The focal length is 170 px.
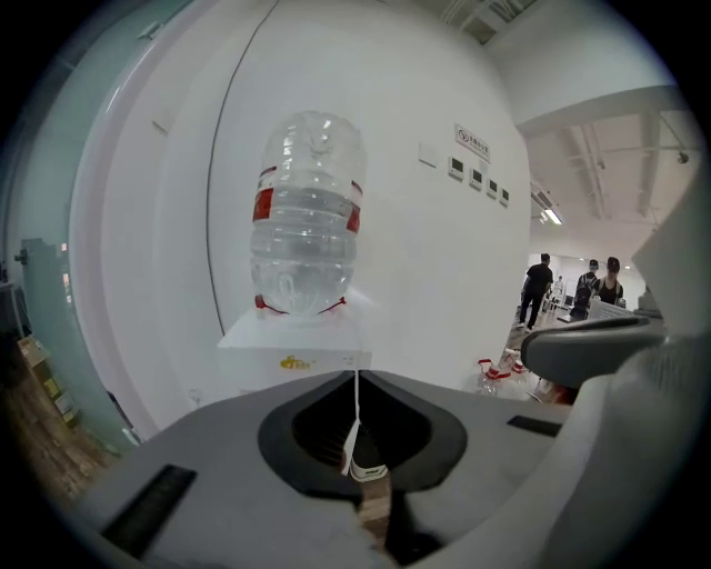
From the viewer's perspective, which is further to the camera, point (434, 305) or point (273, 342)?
point (434, 305)

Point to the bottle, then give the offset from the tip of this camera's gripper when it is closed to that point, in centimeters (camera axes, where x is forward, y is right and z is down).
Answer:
(306,218), offset (17.1, -9.9, -17.3)

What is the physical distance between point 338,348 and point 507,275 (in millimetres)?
1115

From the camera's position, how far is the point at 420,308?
0.691 meters

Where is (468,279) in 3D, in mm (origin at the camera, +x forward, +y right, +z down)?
(738, 548, -28)

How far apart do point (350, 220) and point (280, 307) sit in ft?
0.778

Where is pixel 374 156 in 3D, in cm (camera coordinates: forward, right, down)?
(51.0, 6.4, -46.2)

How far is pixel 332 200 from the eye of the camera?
292 mm

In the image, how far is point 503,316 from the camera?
2.975ft

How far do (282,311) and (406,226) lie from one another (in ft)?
1.682

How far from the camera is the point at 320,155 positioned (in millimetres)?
269

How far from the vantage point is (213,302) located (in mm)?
452

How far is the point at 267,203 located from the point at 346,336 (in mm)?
306

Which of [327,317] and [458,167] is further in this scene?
[458,167]

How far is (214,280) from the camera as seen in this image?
0.441 m

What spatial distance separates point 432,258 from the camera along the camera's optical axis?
0.657 metres

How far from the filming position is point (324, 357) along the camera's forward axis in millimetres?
299

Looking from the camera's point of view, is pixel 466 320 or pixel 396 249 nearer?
pixel 396 249
